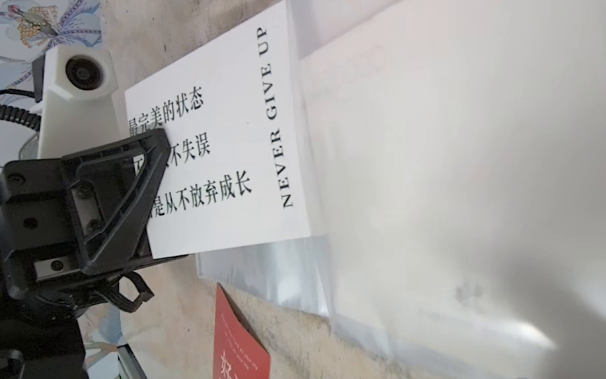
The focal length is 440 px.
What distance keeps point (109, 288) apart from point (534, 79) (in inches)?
11.40

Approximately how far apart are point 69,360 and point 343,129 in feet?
0.956

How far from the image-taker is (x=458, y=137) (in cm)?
10.0

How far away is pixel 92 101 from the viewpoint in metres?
0.313

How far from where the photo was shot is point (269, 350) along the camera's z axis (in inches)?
11.95

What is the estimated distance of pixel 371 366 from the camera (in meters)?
0.206

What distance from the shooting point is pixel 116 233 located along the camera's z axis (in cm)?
26.6

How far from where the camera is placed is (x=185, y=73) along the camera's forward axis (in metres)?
0.234

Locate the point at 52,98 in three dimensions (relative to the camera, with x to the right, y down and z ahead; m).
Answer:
(-0.141, -0.052, 0.305)

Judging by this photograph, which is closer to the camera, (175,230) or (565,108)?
(565,108)

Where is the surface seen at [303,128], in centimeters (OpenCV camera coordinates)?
(0.2, -2.2, 17.6)

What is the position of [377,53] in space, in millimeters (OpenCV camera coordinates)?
(21, -35, 120)

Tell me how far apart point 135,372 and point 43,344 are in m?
0.429

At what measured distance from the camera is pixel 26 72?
72.1 centimetres

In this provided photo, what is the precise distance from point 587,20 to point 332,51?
0.091m

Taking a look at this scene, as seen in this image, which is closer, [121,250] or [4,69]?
[121,250]

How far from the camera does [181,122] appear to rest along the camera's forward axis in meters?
0.242

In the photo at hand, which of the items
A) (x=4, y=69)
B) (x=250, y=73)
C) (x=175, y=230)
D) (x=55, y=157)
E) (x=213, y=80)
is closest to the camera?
(x=250, y=73)

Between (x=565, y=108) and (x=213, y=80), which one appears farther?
(x=213, y=80)

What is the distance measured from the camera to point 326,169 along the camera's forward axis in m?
0.164

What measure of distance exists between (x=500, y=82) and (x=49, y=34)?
77.0 centimetres

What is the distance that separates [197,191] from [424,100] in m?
0.154

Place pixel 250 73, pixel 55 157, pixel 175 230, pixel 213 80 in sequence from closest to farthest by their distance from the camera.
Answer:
pixel 250 73, pixel 213 80, pixel 175 230, pixel 55 157
